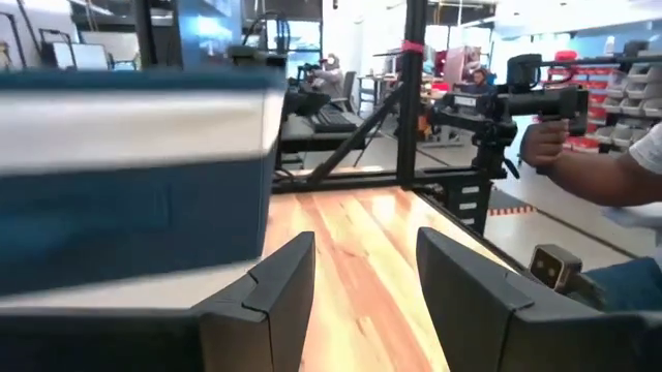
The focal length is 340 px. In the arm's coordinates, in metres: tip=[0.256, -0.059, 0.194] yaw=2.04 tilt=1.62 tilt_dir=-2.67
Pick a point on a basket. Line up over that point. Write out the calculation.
Basket: at (136, 177)
Going straight down, the gripper lands: below the image
Gap right in the image ~ -0.099 m
Gap up in the image ~ 0.045 m
Image right, in the arm's axes = (cos(yaw), sin(yaw)) = (cos(2.04), sin(2.04)) = (-0.452, 0.892)
Image up, in the arm's axes = (-sin(yaw), cos(yaw)) = (-0.892, -0.452)
Move = gap right * image right + gap up * image up = -0.099 * (-0.452, 0.892) + 0.045 * (-0.892, -0.452) = (0.005, -0.109) m
Target = tip + move = (0.256, -0.059) + (0.005, -0.109) = (0.261, -0.168) m
Distance to move = sqrt(0.005**2 + (-0.109)**2) = 0.109 m
Lined up before moving (within 0.02 m)? 0.109 >= 0.02, so no
